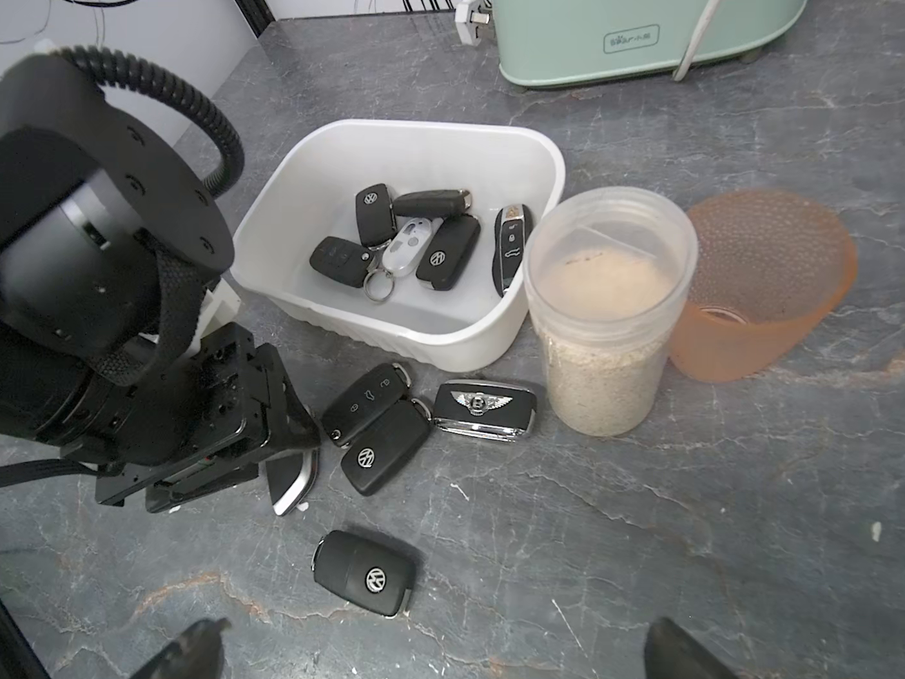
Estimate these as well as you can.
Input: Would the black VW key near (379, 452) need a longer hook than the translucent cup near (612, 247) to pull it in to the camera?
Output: yes
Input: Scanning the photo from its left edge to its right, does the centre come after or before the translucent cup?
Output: before
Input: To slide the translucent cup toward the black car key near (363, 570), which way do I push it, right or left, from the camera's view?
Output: left
